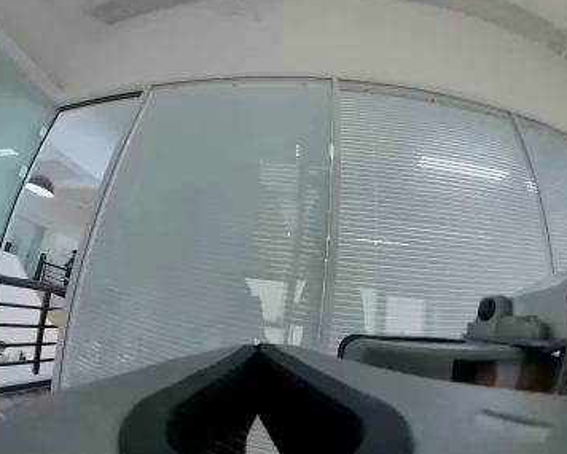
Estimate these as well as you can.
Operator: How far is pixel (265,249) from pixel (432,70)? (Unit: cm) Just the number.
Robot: 133.0
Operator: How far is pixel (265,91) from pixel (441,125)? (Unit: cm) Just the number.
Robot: 93.5
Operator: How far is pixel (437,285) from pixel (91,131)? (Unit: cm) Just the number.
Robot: 246.0
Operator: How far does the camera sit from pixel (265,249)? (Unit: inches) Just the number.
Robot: 36.2
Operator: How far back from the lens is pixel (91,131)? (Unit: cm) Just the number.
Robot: 152.5
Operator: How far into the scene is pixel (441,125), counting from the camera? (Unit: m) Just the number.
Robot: 1.091
